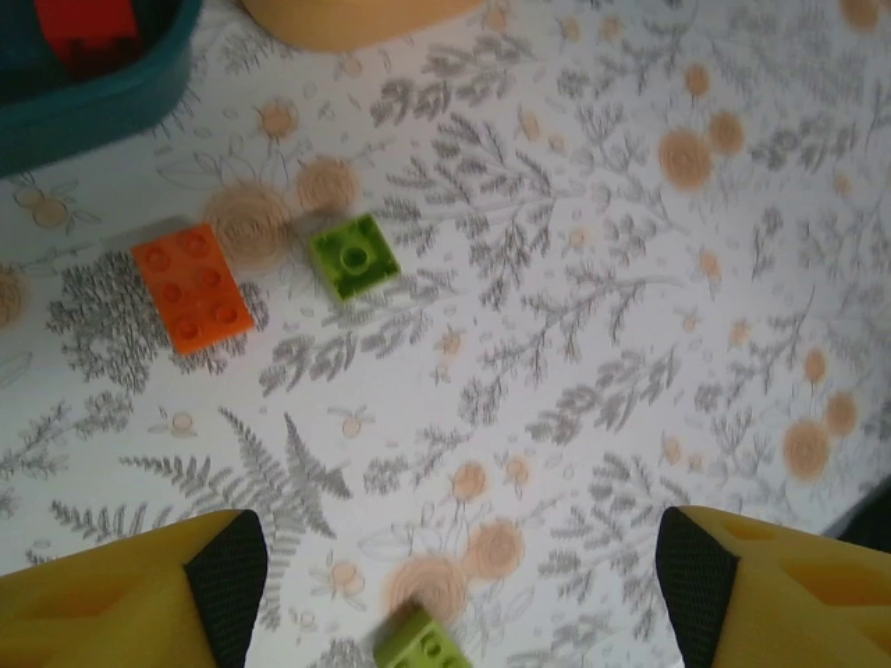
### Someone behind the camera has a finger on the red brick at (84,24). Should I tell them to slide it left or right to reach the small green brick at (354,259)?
Right.

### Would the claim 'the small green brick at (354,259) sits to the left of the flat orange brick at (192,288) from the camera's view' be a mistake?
Yes.

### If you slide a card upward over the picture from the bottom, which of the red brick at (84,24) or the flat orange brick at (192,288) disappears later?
The red brick.

